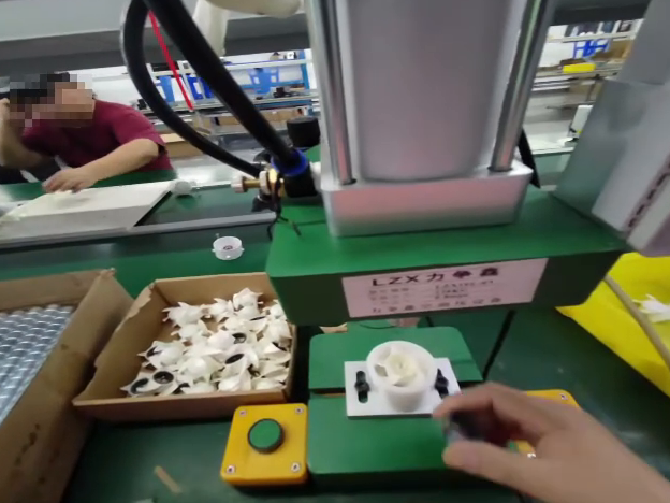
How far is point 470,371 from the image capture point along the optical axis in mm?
349

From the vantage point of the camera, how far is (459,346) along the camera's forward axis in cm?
37.0

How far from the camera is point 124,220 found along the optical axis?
0.817m

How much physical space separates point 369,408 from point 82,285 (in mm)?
432

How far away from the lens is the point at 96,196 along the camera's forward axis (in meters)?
0.924

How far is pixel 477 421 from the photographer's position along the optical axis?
232mm

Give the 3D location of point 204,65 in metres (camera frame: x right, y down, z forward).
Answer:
(-0.035, -0.066, 0.083)

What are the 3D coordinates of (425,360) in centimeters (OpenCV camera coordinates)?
(7.6, 12.1, 30.2)

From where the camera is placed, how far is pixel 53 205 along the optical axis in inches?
34.75

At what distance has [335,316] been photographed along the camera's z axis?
0.135 meters

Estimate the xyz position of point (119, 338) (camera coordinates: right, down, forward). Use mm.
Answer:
(-252, 135, 405)

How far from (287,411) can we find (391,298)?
0.272m

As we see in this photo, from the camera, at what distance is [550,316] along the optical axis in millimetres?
458

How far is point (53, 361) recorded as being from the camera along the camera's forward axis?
0.328 meters
